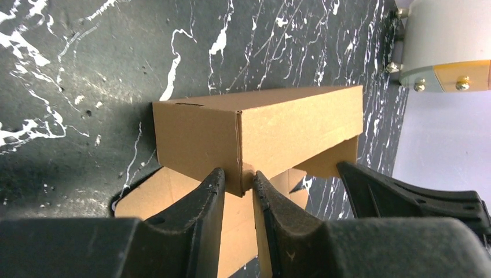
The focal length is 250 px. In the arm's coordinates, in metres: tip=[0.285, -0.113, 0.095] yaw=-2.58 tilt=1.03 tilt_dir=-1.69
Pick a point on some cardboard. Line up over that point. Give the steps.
Cardboard: at (271, 131)
Where the gripper would land: (166, 152)
Offset right in the picture ≈ 0.016 m
Offset up in the picture ≈ 0.023 m
Picture right, in the arm's axes = (cos(yaw), sin(yaw)) = (cos(-2.58), sin(-2.58)) = (-0.846, -0.533)
Picture up, in the arm's axes = (-sin(yaw), cos(yaw)) = (0.533, -0.846)
Move = offset right × picture right + offset up × picture up = 0.016 × (-0.846, -0.533) + 0.023 × (0.533, -0.846) = (-0.001, -0.028) m
Goal = tip + move = (0.285, -0.113) + (-0.001, -0.028) = (0.284, -0.141) m
Length of the move = √((-0.001)² + (-0.028)²) = 0.028 m
Lined up before the move (within 0.02 m)? 0.028 ≥ 0.02, so no
